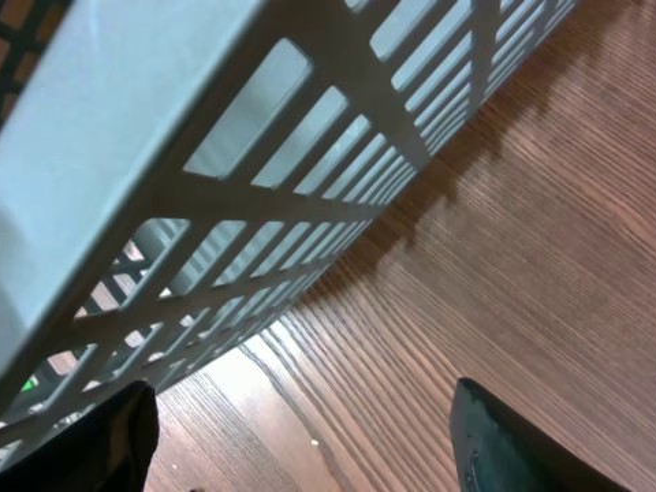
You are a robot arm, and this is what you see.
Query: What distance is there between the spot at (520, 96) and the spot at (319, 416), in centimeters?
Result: 25.1
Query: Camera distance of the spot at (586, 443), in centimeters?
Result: 26.2
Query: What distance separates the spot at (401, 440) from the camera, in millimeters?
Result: 300
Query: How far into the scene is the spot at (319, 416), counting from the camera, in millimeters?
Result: 321
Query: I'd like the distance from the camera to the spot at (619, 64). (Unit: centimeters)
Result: 25.7
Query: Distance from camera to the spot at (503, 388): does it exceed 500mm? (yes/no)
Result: No.
